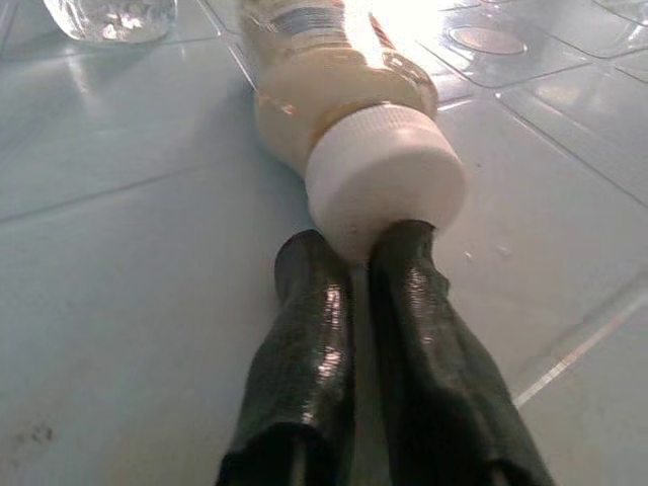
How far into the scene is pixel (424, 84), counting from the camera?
That's 120 millimetres.

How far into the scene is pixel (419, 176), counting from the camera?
That's 93 millimetres.

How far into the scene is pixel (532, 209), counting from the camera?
That's 136 millimetres.

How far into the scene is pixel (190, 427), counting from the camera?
That's 77 millimetres.

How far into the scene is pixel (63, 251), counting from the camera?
That's 106 millimetres.

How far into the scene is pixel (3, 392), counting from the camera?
That's 79 millimetres.

